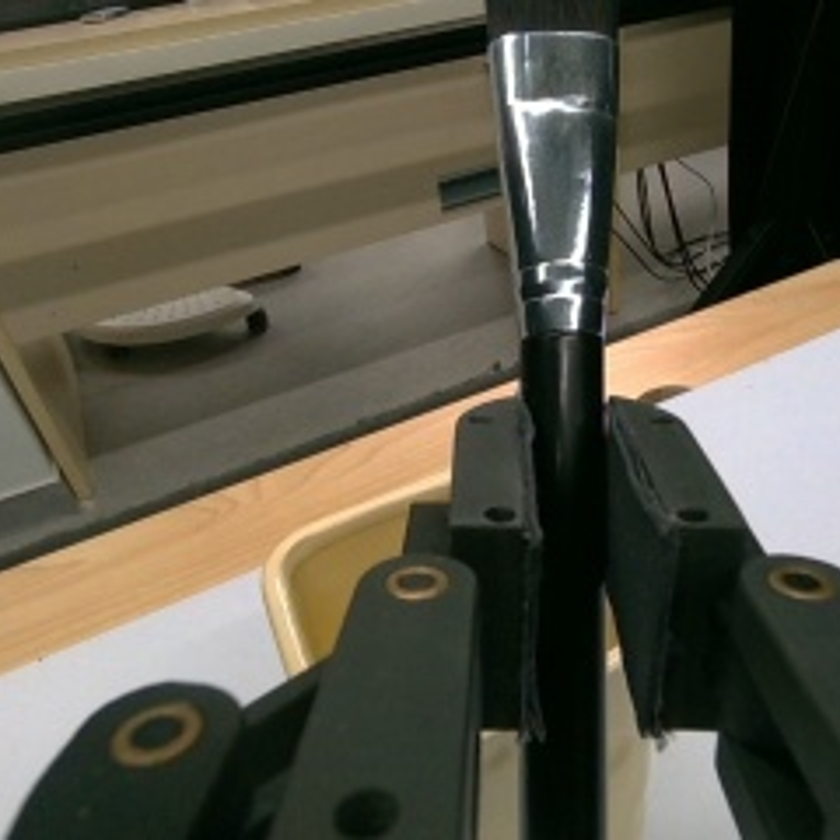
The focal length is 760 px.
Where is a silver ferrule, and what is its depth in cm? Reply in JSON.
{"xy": [554, 85], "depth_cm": 9.4}
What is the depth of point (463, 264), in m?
2.13
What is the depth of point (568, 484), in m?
0.09
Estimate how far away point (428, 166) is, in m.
1.43
